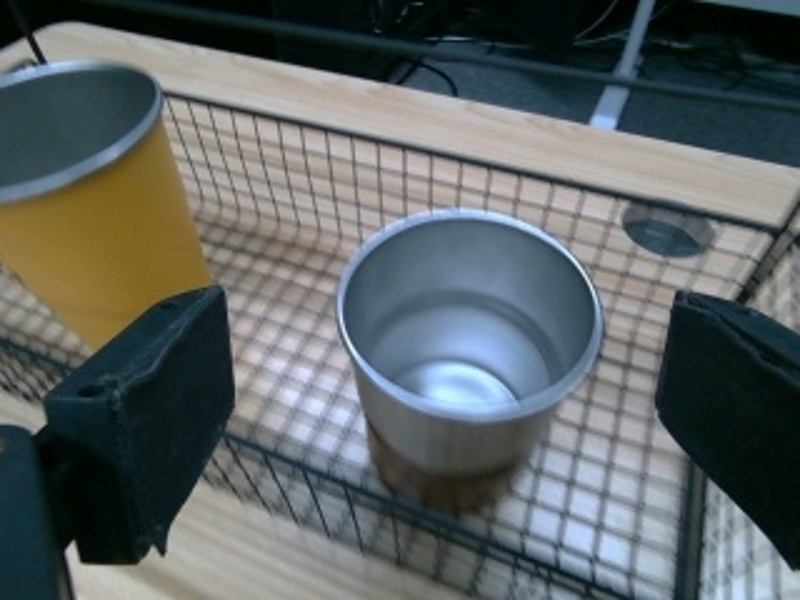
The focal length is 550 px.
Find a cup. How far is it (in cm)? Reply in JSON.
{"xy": [471, 311], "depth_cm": 22.2}
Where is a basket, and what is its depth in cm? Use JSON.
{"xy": [611, 526], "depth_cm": 20.1}
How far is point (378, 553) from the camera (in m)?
0.198
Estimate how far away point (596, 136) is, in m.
0.360
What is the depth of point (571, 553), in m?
0.196
